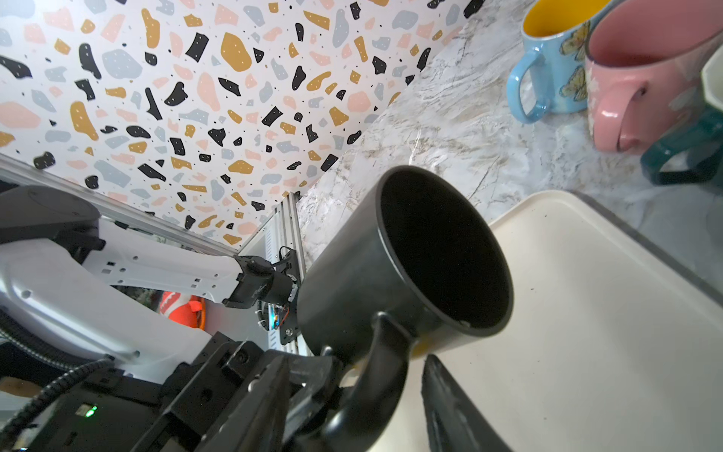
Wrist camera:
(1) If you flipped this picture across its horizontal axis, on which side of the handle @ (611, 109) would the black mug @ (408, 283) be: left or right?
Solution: left
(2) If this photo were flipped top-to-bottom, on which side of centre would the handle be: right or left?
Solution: right
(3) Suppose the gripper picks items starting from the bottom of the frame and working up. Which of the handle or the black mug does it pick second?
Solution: the handle
